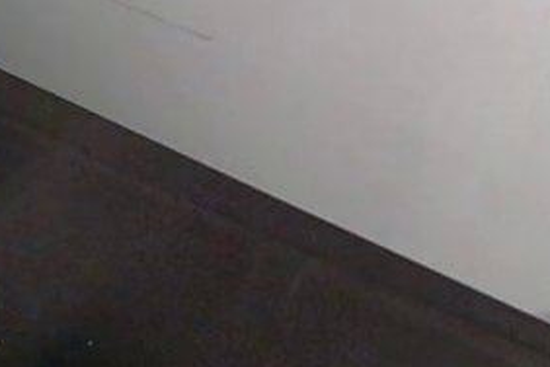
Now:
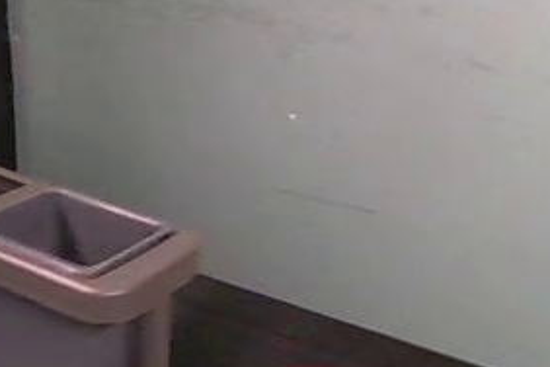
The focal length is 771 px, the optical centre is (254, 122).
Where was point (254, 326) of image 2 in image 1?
[42, 130]
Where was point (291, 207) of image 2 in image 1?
[112, 18]
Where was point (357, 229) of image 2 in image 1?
[183, 53]
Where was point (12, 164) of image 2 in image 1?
out of view
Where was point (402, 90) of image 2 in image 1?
out of view
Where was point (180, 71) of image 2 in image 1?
out of view
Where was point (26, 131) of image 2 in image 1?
out of view
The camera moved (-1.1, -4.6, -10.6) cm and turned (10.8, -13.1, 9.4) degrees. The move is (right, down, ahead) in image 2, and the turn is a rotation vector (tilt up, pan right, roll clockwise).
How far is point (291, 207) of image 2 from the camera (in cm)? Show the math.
Same point in image 1: (112, 18)
Lens distortion: small
With the camera's turn undone = (112, 18) rotated by (-10.8, 13.1, -9.4) degrees = (287, 174)
Parallax in y = 174 - 207 = -33 px
Pixels from centre = 174 - 122 = 52 px
Depth = (focal length * move down - pixels from centre * move ahead) / parallax = (771 * (-4.6) - 52 * (-10.6)) / (-33) = (-3546.6 - (-551.2)) / (-33) = -2995.4 / (-33) = 90.8 cm
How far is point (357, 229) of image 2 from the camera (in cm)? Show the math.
Same point in image 1: (183, 53)
Lens distortion: small
With the camera's turn undone = (183, 53) rotated by (-10.8, 13.1, -9.4) degrees = (362, 197)
Parallax in y = 197 - 229 = -32 px
Pixels from centre = 197 - 122 = 75 px
Depth = (focal length * move down - pixels from centre * move ahead) / parallax = (771 * (-4.6) - 75 * (-10.6)) / (-32) = (-3546.6 - (-795)) / (-32) = -2751.6 / (-32) = 86.0 cm
